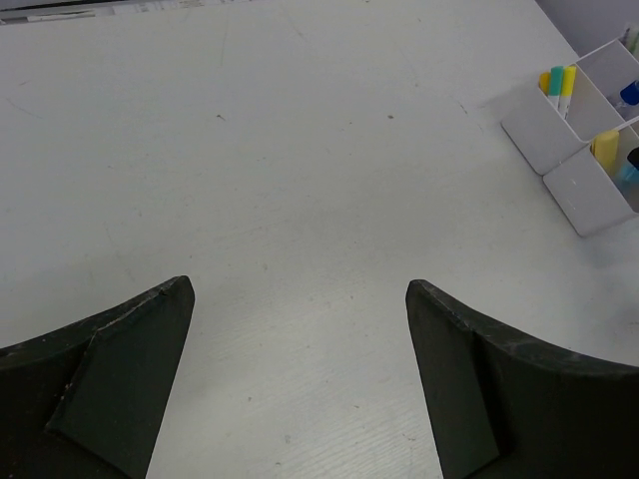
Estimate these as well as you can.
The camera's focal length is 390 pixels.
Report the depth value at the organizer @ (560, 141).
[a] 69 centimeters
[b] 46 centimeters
[b]
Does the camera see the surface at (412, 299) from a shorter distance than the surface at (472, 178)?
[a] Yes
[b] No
[a]
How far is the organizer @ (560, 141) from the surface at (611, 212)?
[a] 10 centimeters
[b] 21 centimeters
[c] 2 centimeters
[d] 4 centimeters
[a]
